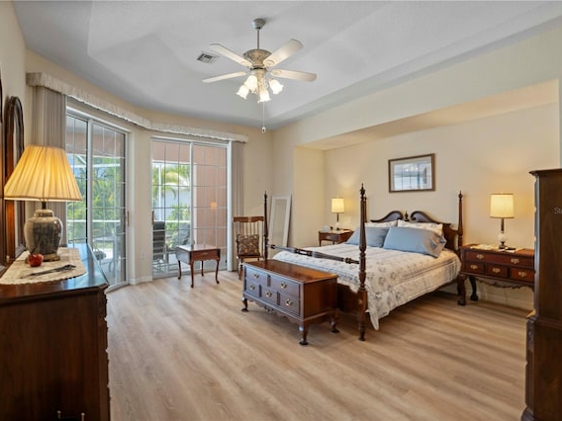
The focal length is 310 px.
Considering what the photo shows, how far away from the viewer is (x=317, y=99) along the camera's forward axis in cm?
485

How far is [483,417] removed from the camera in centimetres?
194

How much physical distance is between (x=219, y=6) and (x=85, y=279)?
287 cm

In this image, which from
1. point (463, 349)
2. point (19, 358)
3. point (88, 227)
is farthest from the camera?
point (88, 227)

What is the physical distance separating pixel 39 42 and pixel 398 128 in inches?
177

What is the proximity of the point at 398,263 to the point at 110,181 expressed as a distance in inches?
165

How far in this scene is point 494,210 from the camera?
12.5 feet

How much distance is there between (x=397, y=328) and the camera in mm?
3312

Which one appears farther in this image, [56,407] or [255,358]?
[255,358]

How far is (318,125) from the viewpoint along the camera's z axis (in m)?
5.46

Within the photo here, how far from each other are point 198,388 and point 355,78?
394 centimetres

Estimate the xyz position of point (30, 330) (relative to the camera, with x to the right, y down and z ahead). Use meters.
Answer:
(-0.99, 0.47, 1.21)

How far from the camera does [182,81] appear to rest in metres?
4.67

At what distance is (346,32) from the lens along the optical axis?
3685 mm

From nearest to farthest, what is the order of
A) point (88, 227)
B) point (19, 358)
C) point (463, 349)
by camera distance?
1. point (19, 358)
2. point (463, 349)
3. point (88, 227)

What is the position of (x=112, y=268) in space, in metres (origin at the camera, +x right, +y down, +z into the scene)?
(-2.56, 0.88, 4.68)

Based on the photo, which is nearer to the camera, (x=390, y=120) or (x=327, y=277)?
(x=327, y=277)

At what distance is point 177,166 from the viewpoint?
18.4 ft

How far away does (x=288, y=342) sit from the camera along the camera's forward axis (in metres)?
2.97

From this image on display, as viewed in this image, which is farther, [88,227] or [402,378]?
[88,227]

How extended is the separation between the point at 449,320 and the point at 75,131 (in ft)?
16.9

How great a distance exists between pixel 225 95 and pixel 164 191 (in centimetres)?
196

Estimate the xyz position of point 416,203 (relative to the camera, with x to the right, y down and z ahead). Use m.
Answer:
(2.12, -0.12, 4.98)
